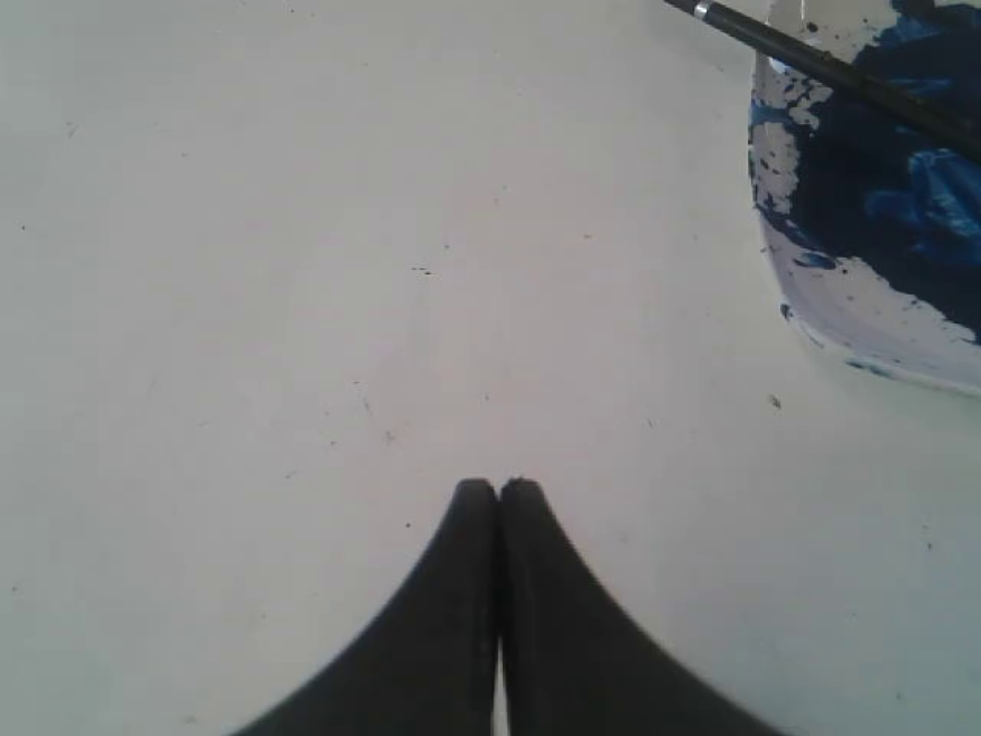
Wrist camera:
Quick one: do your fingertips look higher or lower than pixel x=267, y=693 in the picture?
higher
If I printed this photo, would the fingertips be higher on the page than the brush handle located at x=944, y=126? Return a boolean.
false
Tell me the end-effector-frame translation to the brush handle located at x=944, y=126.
right by 17.2 cm, up by 4.4 cm, forward by 19.8 cm
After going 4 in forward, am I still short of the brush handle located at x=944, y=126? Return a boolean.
true
